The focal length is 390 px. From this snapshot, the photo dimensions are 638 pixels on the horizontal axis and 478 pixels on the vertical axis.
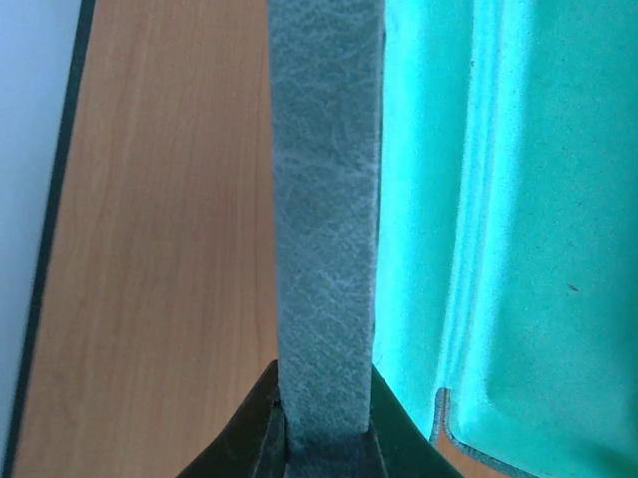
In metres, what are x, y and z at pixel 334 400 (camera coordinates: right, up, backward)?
(0.002, -0.026, -0.063)

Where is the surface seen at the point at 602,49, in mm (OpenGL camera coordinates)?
(114, 76, -158)

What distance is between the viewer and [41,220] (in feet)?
1.043

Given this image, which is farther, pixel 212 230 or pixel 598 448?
pixel 212 230

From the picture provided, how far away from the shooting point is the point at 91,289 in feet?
0.932

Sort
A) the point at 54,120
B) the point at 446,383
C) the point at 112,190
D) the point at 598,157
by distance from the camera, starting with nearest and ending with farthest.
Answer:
the point at 598,157
the point at 446,383
the point at 112,190
the point at 54,120

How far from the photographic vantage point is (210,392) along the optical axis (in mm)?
255

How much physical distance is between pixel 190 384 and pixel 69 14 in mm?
307

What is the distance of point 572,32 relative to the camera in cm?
16.3

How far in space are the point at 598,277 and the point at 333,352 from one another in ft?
0.501

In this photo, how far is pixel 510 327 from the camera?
0.578ft

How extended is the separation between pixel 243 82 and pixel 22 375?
294mm

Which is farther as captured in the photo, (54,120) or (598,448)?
(54,120)

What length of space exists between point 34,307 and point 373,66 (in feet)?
1.220

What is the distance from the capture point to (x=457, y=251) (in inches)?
7.12

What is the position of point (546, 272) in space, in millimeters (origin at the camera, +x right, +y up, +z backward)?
(99, -15, -171)

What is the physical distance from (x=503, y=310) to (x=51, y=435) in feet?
1.066

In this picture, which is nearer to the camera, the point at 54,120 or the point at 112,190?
the point at 112,190

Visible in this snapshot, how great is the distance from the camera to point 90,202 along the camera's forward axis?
0.288 meters

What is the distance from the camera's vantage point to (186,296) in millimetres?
263

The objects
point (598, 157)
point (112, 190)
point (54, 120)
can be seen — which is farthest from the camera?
point (54, 120)

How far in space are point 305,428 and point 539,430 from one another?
0.509 ft

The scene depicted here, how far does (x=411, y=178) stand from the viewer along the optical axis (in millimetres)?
184
